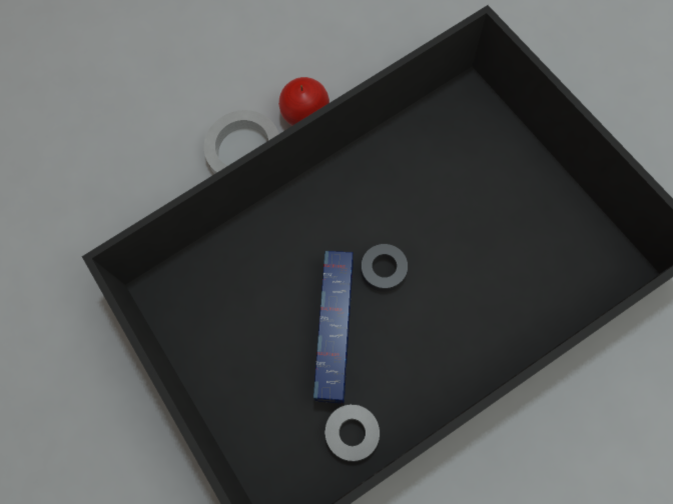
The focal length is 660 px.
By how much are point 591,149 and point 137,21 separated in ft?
2.280

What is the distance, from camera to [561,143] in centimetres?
87.5

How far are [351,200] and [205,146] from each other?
0.218 metres

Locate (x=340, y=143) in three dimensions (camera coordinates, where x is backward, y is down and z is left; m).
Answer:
(-0.910, -0.151, -0.004)

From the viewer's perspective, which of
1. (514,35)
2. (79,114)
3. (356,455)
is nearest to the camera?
(356,455)

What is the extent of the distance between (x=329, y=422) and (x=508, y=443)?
0.705 ft

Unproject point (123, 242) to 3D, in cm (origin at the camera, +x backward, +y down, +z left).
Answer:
(-77.7, -1.1, 25.6)

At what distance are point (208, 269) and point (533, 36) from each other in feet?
1.905

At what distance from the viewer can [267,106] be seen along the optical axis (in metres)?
0.956

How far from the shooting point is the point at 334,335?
2.620 ft

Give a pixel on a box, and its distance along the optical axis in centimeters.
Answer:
[333,328], 80.1 centimeters

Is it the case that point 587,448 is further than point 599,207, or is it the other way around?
point 599,207

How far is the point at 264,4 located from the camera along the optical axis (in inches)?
39.94

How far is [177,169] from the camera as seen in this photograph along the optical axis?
0.929 metres

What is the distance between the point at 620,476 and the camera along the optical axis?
78.1 centimetres

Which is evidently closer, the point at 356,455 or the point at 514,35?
the point at 356,455

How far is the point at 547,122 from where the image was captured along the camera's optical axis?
0.875 metres

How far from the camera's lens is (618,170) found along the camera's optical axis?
0.802 meters
